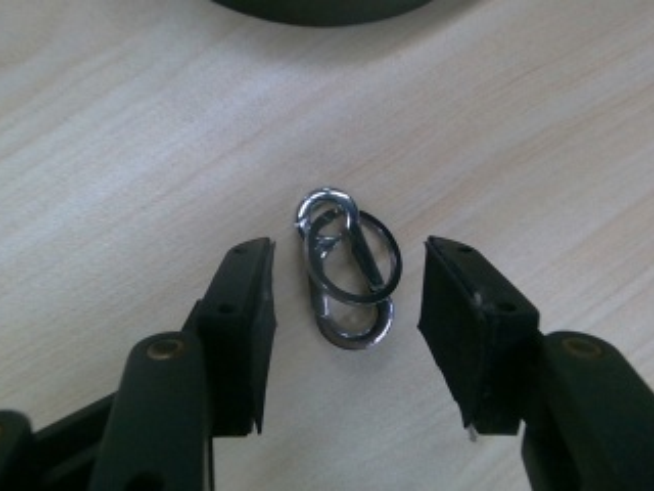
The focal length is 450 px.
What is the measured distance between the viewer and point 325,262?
0.136 m

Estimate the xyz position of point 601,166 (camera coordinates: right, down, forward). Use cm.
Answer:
(9.2, -2.7, 15.3)

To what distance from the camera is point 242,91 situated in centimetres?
12.7

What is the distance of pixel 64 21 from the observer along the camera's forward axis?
11.6cm

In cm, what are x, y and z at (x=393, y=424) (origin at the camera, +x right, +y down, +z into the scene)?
(2.1, 5.8, 14.4)

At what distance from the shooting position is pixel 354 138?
135 millimetres

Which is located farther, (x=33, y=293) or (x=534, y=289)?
(x=534, y=289)

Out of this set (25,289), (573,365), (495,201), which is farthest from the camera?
(495,201)

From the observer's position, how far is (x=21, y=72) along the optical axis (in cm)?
11.5

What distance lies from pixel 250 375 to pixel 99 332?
0.073 metres

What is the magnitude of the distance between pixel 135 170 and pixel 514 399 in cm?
10.8

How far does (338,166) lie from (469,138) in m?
0.044

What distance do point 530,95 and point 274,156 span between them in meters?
0.085

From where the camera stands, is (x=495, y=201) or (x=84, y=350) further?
(x=495, y=201)

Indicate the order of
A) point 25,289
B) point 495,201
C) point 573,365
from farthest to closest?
point 495,201
point 25,289
point 573,365

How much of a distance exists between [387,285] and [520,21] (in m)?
0.094

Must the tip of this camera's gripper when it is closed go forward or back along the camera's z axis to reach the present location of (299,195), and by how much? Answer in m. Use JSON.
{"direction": "forward", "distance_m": 0.019}

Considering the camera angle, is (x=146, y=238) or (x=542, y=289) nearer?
(x=146, y=238)

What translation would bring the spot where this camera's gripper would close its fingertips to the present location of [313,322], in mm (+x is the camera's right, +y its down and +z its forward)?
(-9, 16, 23)

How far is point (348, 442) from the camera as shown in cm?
14.2

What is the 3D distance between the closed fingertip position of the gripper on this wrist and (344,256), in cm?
2.4

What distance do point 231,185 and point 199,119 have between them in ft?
0.068

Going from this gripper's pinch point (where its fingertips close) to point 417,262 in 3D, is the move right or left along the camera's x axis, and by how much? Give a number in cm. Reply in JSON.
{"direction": "right", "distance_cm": 2.4}

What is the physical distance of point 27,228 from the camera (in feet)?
0.388

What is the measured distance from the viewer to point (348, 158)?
0.443 feet

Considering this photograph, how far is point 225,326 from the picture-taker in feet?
0.235

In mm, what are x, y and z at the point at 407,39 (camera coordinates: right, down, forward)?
(24, -63, 136)
